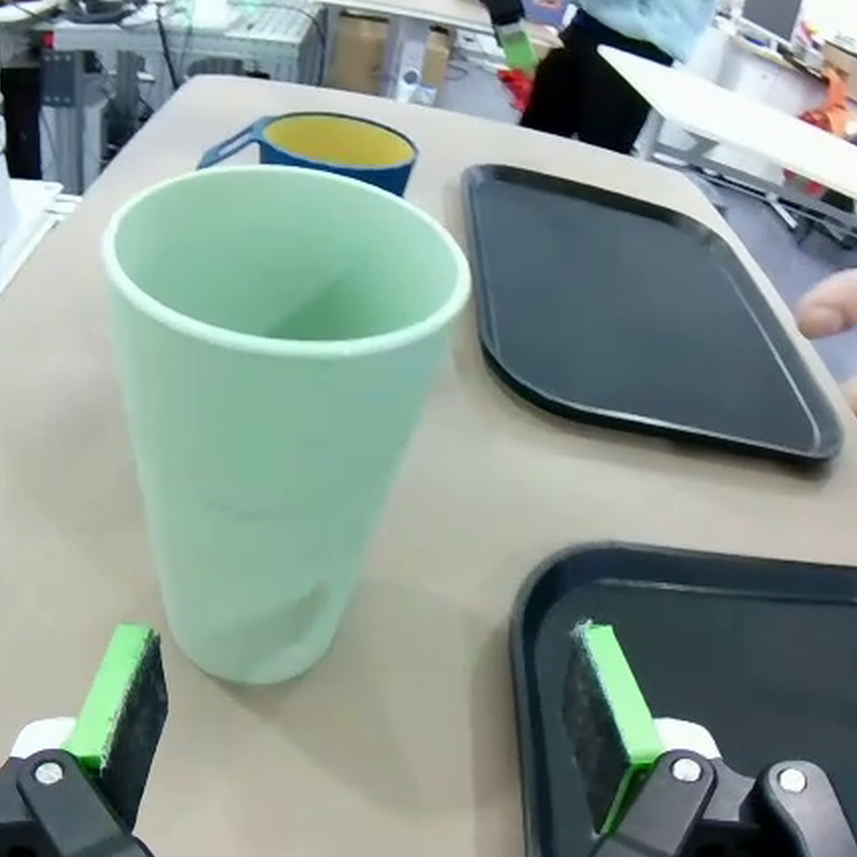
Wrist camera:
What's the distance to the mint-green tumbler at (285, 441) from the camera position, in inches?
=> ~6.2 in
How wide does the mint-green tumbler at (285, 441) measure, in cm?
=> ~7.4 cm
